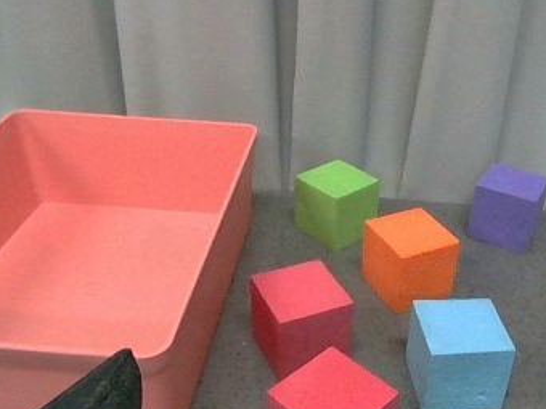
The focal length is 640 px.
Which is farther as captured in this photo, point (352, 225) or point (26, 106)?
point (26, 106)

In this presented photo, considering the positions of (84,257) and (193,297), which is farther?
(84,257)

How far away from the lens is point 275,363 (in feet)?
1.556

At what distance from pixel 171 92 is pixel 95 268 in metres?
0.211

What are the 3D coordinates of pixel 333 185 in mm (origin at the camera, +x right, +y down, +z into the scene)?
(59, -18, 621)

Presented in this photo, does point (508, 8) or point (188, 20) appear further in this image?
point (188, 20)

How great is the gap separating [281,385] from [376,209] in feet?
0.961

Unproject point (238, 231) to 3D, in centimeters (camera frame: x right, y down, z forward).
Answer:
(-3.0, 2.5, 58.2)

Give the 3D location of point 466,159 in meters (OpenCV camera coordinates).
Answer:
(0.209, -0.049, 0.679)

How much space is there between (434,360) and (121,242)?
34.8cm

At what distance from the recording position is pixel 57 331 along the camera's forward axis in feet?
1.735

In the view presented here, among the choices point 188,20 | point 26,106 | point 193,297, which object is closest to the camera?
point 193,297

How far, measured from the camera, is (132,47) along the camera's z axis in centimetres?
68.9

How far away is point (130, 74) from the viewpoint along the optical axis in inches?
27.74

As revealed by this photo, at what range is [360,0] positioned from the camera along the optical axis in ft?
2.015

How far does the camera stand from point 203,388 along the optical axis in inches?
18.45

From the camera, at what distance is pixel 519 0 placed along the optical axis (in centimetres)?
59.4

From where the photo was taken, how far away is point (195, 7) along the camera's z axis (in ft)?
2.143

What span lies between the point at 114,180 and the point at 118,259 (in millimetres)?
102

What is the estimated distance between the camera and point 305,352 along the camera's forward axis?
46.5cm

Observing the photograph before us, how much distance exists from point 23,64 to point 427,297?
0.474 meters

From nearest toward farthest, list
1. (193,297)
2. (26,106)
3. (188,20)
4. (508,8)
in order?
1. (193,297)
2. (508,8)
3. (188,20)
4. (26,106)

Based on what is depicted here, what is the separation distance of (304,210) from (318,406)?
0.297 meters
